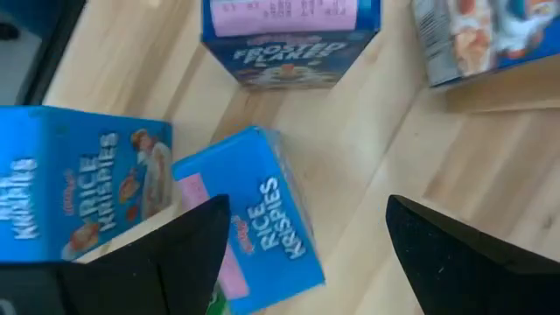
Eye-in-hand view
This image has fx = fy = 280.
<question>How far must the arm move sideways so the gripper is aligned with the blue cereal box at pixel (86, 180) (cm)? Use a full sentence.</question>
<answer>The left/right displacement of the blue cereal box at pixel (86, 180) relative to the tool tip is 10.8 centimetres left.</answer>
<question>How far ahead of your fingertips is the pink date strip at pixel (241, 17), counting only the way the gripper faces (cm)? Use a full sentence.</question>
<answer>Looking down the gripper's axis, the fingertips are behind the pink date strip at pixel (241, 17) by 2.1 centimetres.</answer>
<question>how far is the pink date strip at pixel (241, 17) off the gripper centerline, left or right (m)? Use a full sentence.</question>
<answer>For the fingers to line up with the pink date strip at pixel (241, 17), the hand should shift 0.025 metres left.</answer>
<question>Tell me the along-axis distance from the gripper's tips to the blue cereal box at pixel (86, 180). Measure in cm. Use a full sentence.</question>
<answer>Ignoring sideways offset, the blue cereal box at pixel (86, 180) is ahead of the fingertips along the gripper's pointing direction by 3.2 centimetres.</answer>
